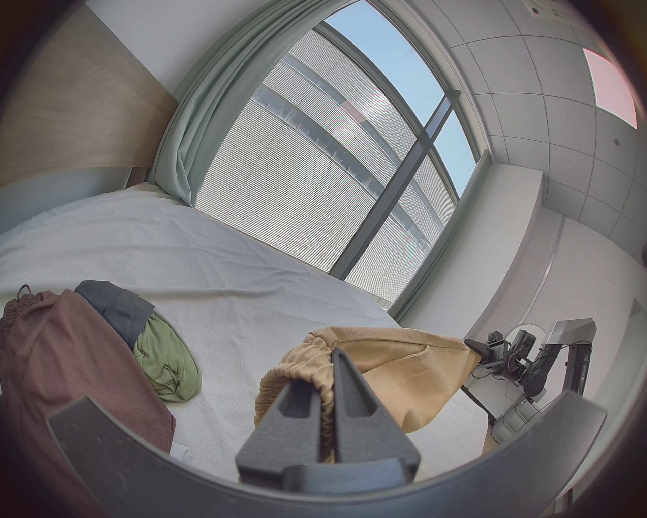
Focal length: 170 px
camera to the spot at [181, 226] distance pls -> 59.8 centimeters.
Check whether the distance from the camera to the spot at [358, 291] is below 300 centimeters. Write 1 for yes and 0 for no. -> 1
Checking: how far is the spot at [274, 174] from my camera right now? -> 105.2 centimeters.
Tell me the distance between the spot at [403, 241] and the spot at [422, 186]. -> 60.5 centimeters.
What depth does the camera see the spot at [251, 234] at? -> 116.3 centimeters.
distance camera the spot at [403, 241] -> 172.0 centimeters.
